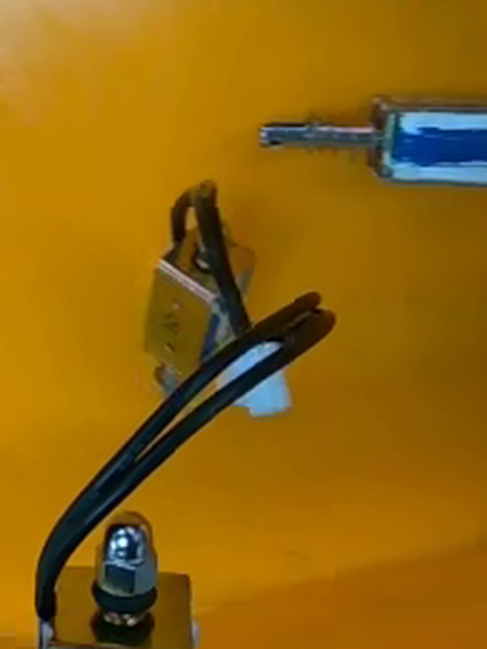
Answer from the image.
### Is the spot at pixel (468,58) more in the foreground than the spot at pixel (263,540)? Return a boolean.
True

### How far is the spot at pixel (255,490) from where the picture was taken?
24.2 cm.

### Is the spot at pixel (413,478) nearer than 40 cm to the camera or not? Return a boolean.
True

